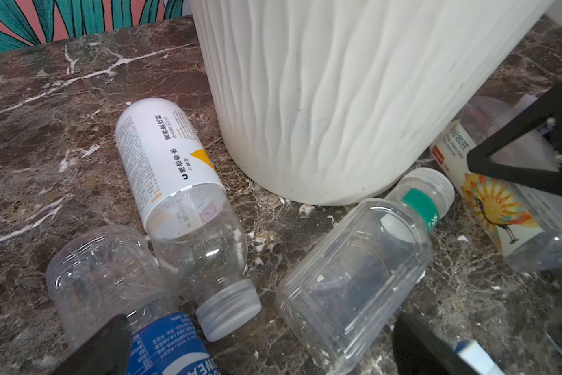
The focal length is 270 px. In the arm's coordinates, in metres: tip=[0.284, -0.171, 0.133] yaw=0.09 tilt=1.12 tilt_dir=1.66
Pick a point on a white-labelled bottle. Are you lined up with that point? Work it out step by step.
White-labelled bottle: at (192, 226)
Where the gripper would land if lowered vertically: (255, 365)
Error right in the picture ≈ -0.043 m
Error up in the picture ≈ 0.070 m
Picture right, in the arm's axes = (cos(yaw), sin(yaw)) = (cos(0.09), sin(0.09)) = (0.996, 0.090)
Picture up, in the arm's axes = (-sin(yaw), cos(yaw)) = (-0.090, 0.996)
Move = error right × picture right + error up × picture up = -0.043 × (0.996, 0.090) + 0.070 × (-0.090, 0.996) = (-0.049, 0.066) m
New position = tip + move = (0.284, -0.171) + (-0.049, 0.066) = (0.235, -0.105) m
Distance to move = √((-0.049)² + 0.066²) = 0.082 m
Lined up (within 0.02 m)? 0.082 ≥ 0.02, so no
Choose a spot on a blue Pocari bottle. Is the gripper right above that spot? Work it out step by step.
Blue Pocari bottle: at (103, 277)
Where the gripper would land if lowered vertically: (255, 365)
Error right in the picture ≈ -0.092 m
Error up in the picture ≈ 0.037 m
Picture right, in the arm's axes = (cos(yaw), sin(yaw)) = (cos(0.09), sin(0.09)) = (0.996, 0.090)
Picture up, in the arm's axes = (-sin(yaw), cos(yaw)) = (-0.090, 0.996)
Move = error right × picture right + error up × picture up = -0.092 × (0.996, 0.090) + 0.037 × (-0.090, 0.996) = (-0.095, 0.029) m
New position = tip + move = (0.284, -0.171) + (-0.095, 0.029) = (0.189, -0.142) m
Distance to move = √((-0.095)² + 0.029²) = 0.099 m
Lined up (within 0.02 m)? 0.099 ≥ 0.02, so no
